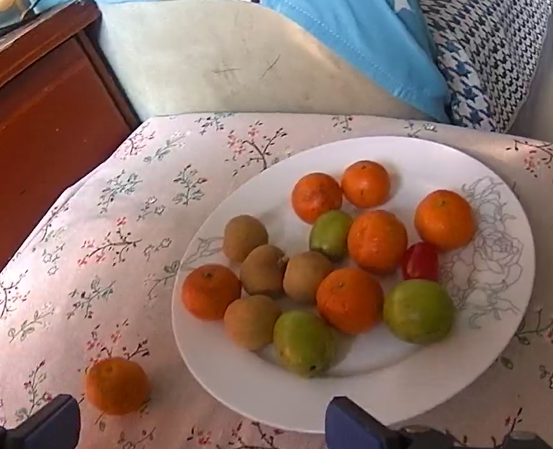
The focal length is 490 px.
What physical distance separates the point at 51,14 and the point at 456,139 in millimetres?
386

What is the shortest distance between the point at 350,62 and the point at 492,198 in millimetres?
144

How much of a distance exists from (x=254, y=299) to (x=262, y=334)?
18 millimetres

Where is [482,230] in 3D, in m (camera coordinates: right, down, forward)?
(0.110, 0.000, 0.244)

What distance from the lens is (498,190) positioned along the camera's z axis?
0.835ft

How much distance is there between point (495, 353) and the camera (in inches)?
7.46

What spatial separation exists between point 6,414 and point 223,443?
164 mm

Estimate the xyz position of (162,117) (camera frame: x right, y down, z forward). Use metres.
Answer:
(-0.115, -0.113, 0.490)

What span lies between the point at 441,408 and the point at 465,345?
0.097 ft

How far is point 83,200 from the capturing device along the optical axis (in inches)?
16.84

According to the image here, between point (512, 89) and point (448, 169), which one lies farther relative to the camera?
point (512, 89)

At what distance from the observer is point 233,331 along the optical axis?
0.239m

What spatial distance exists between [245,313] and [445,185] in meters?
0.141

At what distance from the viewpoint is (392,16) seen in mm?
306

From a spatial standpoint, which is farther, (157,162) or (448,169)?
(157,162)

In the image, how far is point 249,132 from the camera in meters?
0.403

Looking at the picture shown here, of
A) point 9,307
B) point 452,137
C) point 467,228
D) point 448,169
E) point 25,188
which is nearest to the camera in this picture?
point 467,228

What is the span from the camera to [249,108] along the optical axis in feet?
1.418

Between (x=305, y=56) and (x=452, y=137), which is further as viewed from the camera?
(x=305, y=56)

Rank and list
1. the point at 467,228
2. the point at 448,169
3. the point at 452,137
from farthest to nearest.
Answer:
the point at 452,137 → the point at 448,169 → the point at 467,228

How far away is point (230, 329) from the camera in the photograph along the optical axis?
0.790 feet

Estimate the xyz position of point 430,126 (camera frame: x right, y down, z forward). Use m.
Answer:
(0.110, -0.071, 0.331)

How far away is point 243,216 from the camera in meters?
0.289
